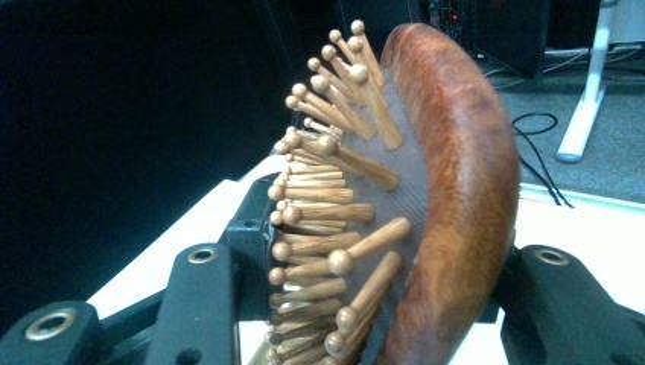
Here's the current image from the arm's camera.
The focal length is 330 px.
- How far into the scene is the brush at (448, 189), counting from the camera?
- From the lens, the brush at (448, 189) is about 0.054 m away.
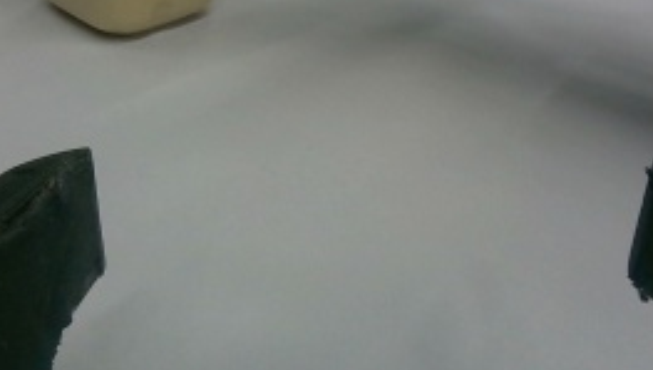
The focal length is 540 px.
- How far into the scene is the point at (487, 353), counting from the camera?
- From the lens, the point at (487, 353) is about 0.176 m away.
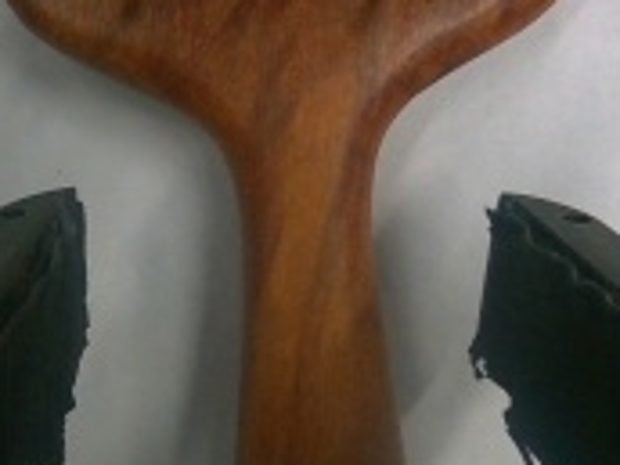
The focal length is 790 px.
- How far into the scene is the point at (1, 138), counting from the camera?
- From the lens, the point at (1, 138) is about 0.115 m away.
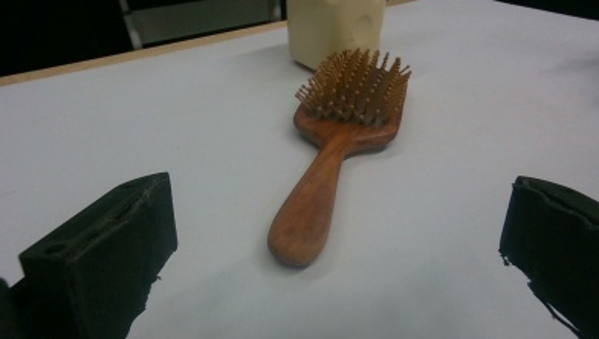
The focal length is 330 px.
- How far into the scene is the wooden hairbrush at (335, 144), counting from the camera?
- From the lens, the wooden hairbrush at (335, 144) is about 0.231 m away.
